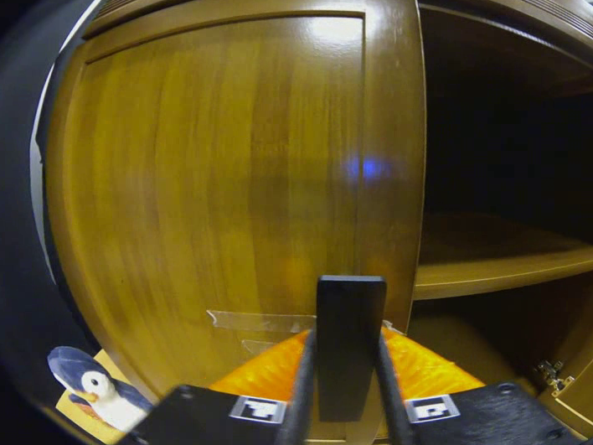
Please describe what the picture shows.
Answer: A gripper with orange and black fingers holds a dark rectangular object in front of a glossy brown wooden cabinet with an open, shelved compartment on the right and a penguin figure at the lower left.
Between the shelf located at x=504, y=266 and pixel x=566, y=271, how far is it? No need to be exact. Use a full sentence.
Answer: Measured point to point, pixel x=566, y=271 and the shelf located at x=504, y=266 are 6 cm apart.
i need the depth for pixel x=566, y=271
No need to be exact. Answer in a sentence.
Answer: The distance between the camera and pixel x=566, y=271 comes out to 13 cm.
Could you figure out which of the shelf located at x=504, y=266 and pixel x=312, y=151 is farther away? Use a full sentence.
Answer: Checking the shelf located at x=504, y=266 against pixel x=312, y=151, the farther from the camera turns out to be the shelf located at x=504, y=266.
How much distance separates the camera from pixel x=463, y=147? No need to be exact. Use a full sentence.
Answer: Relative to the camera, pixel x=463, y=147 sits at a depth of 40 cm.
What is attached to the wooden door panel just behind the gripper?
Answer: Strips of clear tape.
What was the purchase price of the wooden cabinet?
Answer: The photo cannot show that.
